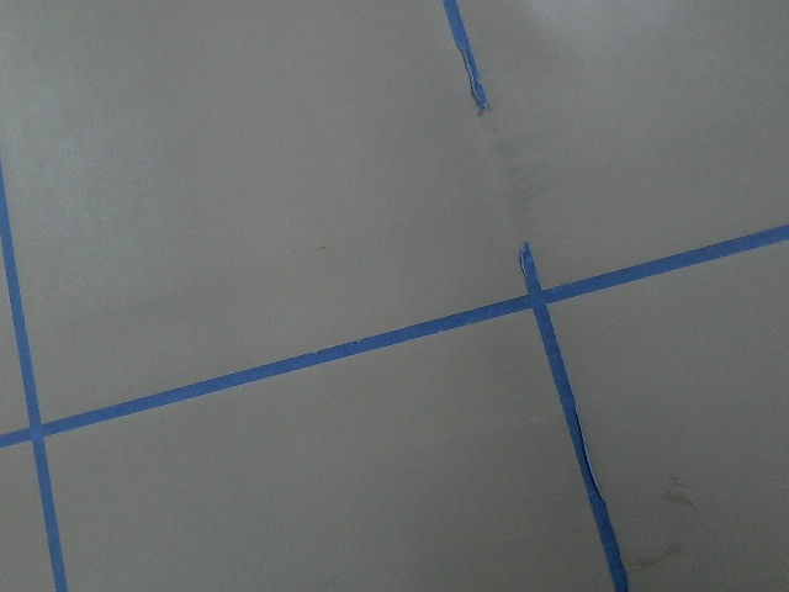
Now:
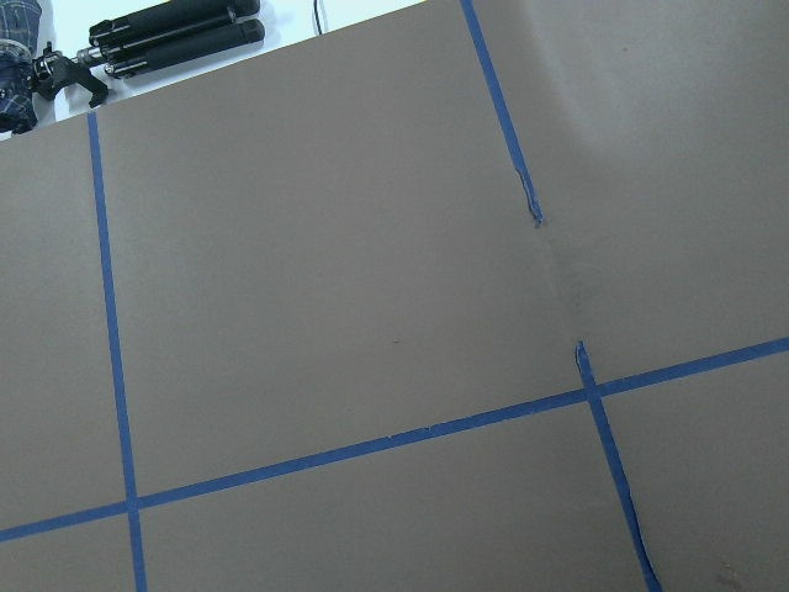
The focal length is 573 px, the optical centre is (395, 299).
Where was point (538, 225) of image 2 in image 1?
[481, 111]
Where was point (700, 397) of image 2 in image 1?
[656, 302]
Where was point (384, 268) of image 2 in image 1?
[308, 164]
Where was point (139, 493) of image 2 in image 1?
[44, 420]
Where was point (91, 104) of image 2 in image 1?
out of view
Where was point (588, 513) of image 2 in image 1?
[530, 429]
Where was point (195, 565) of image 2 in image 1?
[107, 494]
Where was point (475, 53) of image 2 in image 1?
out of view
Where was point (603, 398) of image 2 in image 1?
[549, 305]
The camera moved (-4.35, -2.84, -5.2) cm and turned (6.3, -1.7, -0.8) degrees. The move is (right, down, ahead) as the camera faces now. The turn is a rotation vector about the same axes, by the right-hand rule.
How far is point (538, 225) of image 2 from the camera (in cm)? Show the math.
Same point in image 1: (481, 111)
Lens distortion: small
Without the rotation = (481, 111) rotated by (-6.3, 1.7, 0.8) degrees = (498, 179)
Shift in y = 179 − 225 = -46 px
Pixels from centre = 179 − 299 = -120 px
Depth = (focal length × move down − pixels from centre × move ahead) ÷ shift = (573 × (-2.84) − (-120) × (-5.2)) ÷ (-46) = (-1627.32 − 624) ÷ (-46) = -2251.32 ÷ (-46) = 48.9 cm
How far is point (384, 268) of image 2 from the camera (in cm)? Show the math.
Same point in image 1: (308, 164)
Lens distortion: small
Without the rotation = (308, 164) rotated by (-6.3, 1.7, 0.8) degrees = (328, 228)
Shift in x = 328 − 384 = -56 px
Pixels from centre = 328 − 395 = -67 px
Depth = (focal length × move right − pixels from centre × move ahead) ÷ shift = (573 × (-4.35) − (-67) × (-5.2)) ÷ (-56) = (-2492.55 − 348.4) ÷ (-56) = -2840.95 ÷ (-56) = 50.7 cm
